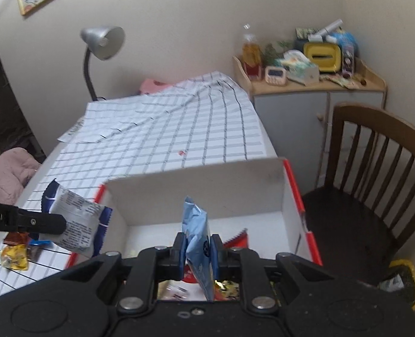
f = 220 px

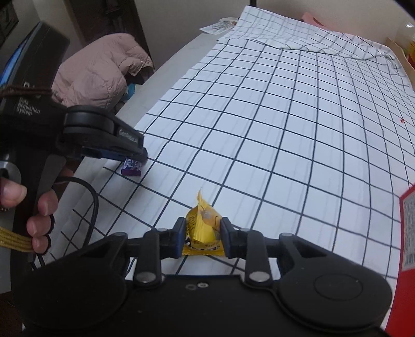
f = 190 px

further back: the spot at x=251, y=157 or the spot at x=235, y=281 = the spot at x=251, y=157
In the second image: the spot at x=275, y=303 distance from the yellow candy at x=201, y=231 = 88 mm
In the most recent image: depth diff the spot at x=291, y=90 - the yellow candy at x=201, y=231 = 171 mm
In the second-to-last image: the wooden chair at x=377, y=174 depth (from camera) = 618 mm
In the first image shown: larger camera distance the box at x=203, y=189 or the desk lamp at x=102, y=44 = the desk lamp
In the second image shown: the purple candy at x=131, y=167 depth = 217 mm
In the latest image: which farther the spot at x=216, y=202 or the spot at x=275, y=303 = the spot at x=216, y=202
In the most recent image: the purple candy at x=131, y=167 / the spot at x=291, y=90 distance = 296 mm
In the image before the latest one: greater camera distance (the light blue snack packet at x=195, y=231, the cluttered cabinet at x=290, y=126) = the cluttered cabinet
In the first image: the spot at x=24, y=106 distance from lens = 1006 mm
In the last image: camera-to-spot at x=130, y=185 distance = 236 mm
